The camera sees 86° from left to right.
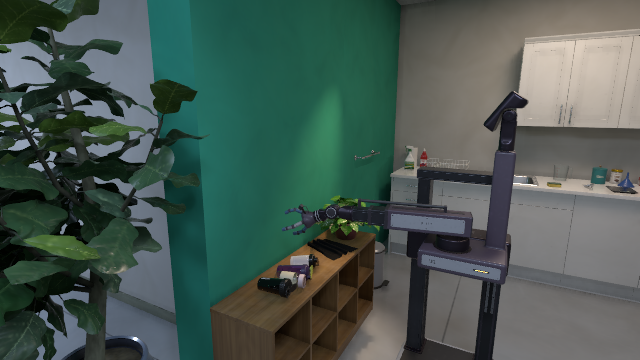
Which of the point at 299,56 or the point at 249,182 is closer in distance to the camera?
the point at 249,182

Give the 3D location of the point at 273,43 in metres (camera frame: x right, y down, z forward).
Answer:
(-0.254, -0.745, 1.869)

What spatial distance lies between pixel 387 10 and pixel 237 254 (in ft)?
9.454

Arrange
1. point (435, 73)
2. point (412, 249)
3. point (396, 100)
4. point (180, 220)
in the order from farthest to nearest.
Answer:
point (396, 100), point (435, 73), point (412, 249), point (180, 220)

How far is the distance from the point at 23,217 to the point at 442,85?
367.6 centimetres

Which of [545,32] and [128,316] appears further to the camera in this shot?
[545,32]

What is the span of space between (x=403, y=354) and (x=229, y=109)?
1589 millimetres

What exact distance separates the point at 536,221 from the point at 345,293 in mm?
1940

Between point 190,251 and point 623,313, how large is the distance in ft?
10.723

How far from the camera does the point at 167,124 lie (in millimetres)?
1557

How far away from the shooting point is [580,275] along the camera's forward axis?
295.6 centimetres

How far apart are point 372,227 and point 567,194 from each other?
1.768 meters

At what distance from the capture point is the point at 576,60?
290.7 centimetres

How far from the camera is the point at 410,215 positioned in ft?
4.982

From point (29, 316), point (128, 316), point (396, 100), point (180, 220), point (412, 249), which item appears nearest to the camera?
point (29, 316)

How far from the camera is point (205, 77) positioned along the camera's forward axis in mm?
1478

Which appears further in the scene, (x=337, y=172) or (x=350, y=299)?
(x=337, y=172)

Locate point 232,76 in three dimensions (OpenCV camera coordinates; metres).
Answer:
(-0.414, -0.490, 1.620)

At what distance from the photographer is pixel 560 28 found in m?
3.180

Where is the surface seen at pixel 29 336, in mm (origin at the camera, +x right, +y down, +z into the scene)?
(-1037, 559, 1222)

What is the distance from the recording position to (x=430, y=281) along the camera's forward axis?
3.187 meters

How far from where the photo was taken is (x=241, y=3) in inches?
63.96

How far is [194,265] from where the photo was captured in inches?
64.68
